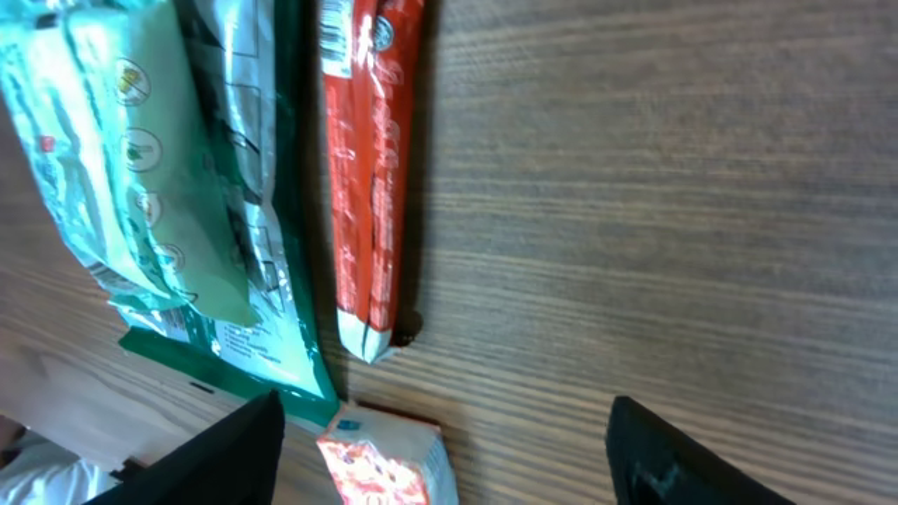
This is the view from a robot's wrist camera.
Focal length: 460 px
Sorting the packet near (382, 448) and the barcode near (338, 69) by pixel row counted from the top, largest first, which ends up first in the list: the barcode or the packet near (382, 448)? the packet
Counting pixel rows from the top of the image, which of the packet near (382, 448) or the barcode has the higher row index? the packet
